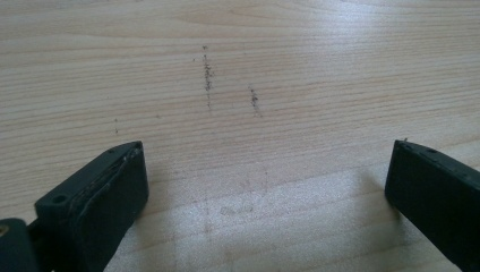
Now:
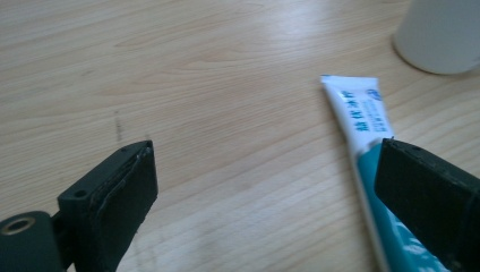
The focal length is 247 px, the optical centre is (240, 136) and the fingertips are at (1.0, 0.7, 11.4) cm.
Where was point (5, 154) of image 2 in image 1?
[41, 78]
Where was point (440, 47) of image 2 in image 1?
out of view
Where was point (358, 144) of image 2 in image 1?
out of view
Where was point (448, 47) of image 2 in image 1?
out of view
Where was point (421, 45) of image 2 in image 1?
out of view
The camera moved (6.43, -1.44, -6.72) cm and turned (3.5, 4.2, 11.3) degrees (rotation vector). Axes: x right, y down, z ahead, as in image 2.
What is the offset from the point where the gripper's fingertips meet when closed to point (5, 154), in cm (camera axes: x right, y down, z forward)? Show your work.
Match in image 1: (41, 78)
Lens distortion: small
With the camera's turn undone = (41, 78) rotated by (-3.5, -4.2, -11.3) degrees = (4, 134)
Parallax in y = 134 - 154 = -20 px
Pixels from centre = 134 - 136 = -2 px
Depth = (focal length * move down - pixels from centre * move ahead) / parallax = (247 * (-1.44) - (-2) * (-6.72)) / (-20) = (-355.68 - 13.44) / (-20) = -369.12 / (-20) = 18.5 cm
Right of the camera ≈ -17.8 cm
Down from the camera ≈ 1.4 cm
Offset = (right, down, depth) - fingertips = (-17.8, 1.4, 18.5) - (1.0, 0.7, 11.4) = (-18.8, 0.7, 7.1) cm
Between the fingers? no
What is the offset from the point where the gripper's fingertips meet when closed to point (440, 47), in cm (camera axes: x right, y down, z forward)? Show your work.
Match in image 1: out of view, so can't triangulate
Estimated depth ≈ 18.4 cm
Right of the camera ≈ 15.2 cm
Down from the camera ≈ -6.7 cm
Offset = (right, down, depth) - fingertips = (15.2, -6.7, 18.4) - (1.0, 0.7, 11.4) = (14.2, -7.4, 7.0) cm
Between the fingers? no
